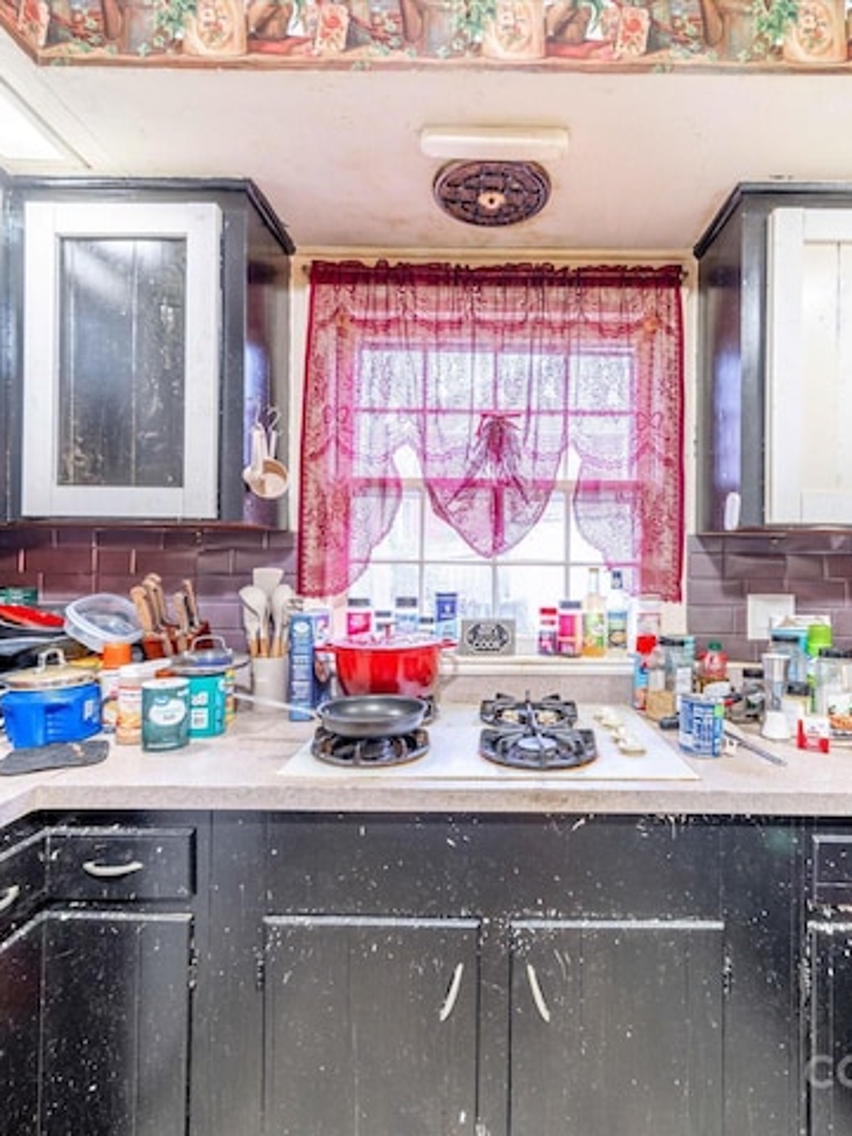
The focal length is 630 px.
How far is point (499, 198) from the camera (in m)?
1.59
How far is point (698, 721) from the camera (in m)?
1.40
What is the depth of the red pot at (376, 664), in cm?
164.7
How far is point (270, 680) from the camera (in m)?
1.72
